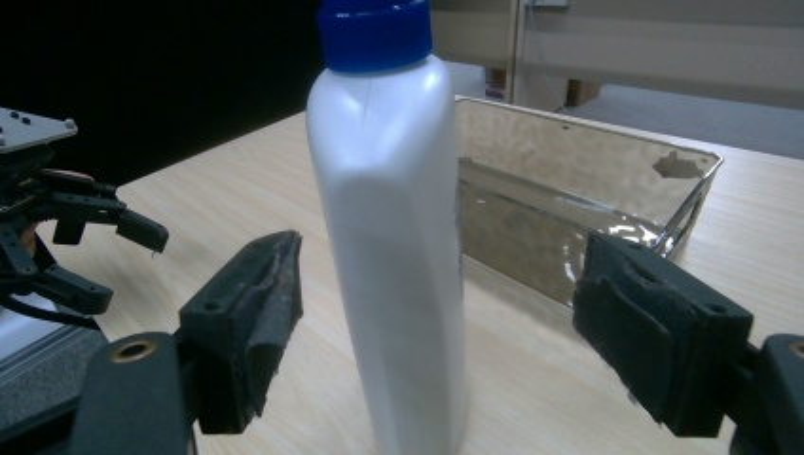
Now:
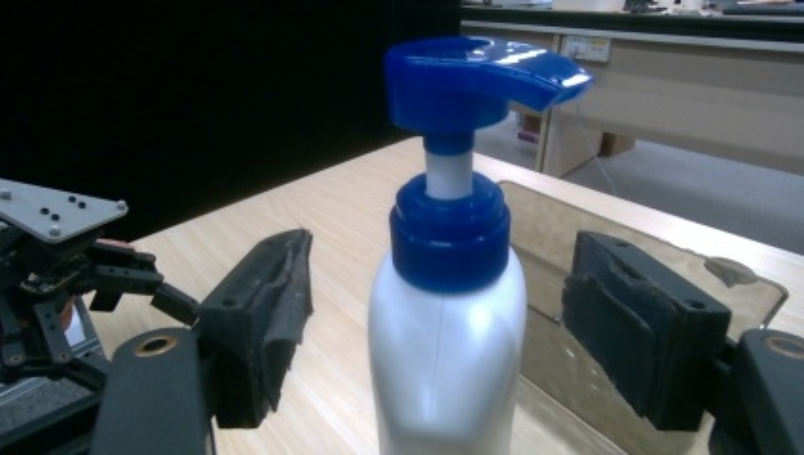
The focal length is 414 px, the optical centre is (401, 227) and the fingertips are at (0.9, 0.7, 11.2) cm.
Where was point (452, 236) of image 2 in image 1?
[369, 4]
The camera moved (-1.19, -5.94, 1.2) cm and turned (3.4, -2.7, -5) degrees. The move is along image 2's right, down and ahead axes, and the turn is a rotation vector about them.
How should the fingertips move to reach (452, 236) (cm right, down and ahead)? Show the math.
Match in image 1: (369, 4)
Lens distortion: small
Corrected for the turn = (369, 4) rotated by (-3.4, 2.7, 5) degrees = (407, 34)
Parallax in y = 34 - 236 = -202 px
Pixels from centre = 34 - 227 = -193 px
Depth = (focal length * move down - pixels from centre * move ahead) / parallax = (414 * (-5.94) - (-193) * 1.2) / (-202) = (-2459.16 - (-231.6)) / (-202) = -2227.56 / (-202) = 11.0 cm
Right of the camera = (x - centre x) * depth / focal length = (452 - 401) * 11.0 / 414 = 1.4 cm
Down from the camera = (y - centre y) * depth / focal length = (236 - 227) * 11.0 / 414 = 0.2 cm
From the fingertips = (right, down, depth) - fingertips = (1.4, 0.2, 11.0) - (0.9, 0.7, 11.2) = (0.5, -0.5, -0.2) cm
Would closing now pinch that exact spot? yes
